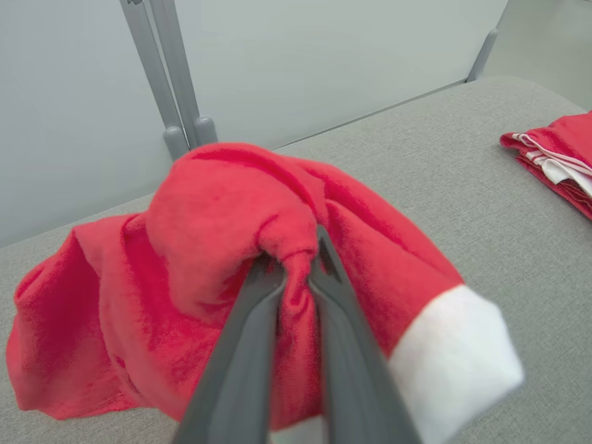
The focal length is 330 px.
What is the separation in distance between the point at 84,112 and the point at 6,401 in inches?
18.54

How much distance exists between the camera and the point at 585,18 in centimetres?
176.8

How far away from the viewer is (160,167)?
28.16 inches

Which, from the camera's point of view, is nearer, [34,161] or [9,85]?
[9,85]

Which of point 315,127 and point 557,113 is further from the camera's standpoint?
point 315,127

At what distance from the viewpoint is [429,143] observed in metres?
0.464

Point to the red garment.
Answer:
[206,214]

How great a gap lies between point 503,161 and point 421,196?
14.7 cm

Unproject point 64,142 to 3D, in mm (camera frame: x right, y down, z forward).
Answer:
(-416, -143, 563)

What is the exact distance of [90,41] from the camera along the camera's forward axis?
1.575 feet

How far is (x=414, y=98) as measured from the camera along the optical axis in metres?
1.051

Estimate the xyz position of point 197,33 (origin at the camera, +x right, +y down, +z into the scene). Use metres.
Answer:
(-0.172, -0.331, 0.555)

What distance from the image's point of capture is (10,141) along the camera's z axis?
0.513 meters

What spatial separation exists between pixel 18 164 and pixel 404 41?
2.970 ft

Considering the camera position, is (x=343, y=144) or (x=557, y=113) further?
(x=557, y=113)

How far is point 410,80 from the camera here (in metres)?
0.969

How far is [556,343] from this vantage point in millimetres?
302

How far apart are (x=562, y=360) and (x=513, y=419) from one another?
0.257 ft
